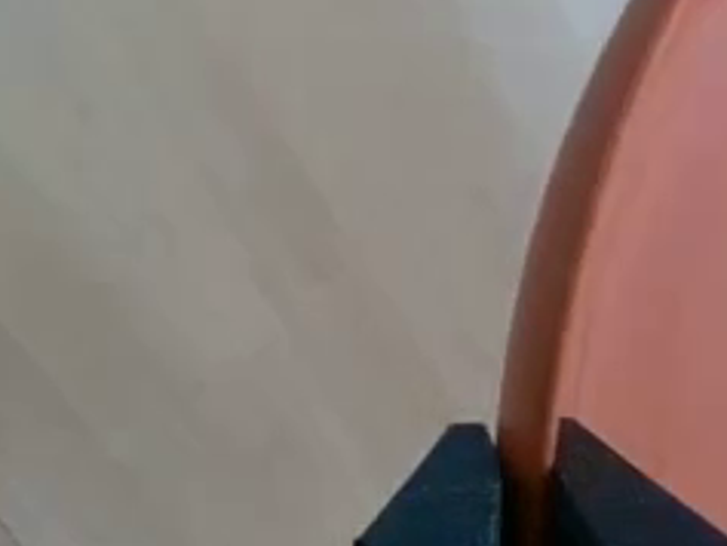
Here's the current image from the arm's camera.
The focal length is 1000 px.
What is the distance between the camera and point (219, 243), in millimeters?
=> Point (219, 243) sits about 214 mm away.
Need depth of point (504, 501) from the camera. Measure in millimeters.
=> That's 88 mm.
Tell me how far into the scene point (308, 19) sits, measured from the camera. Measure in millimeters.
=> Its depth is about 220 mm.
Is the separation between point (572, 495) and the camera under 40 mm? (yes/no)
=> No
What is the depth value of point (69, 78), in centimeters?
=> About 20 cm from the camera.
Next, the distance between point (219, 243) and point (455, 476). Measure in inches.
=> Straight line: 5 in.
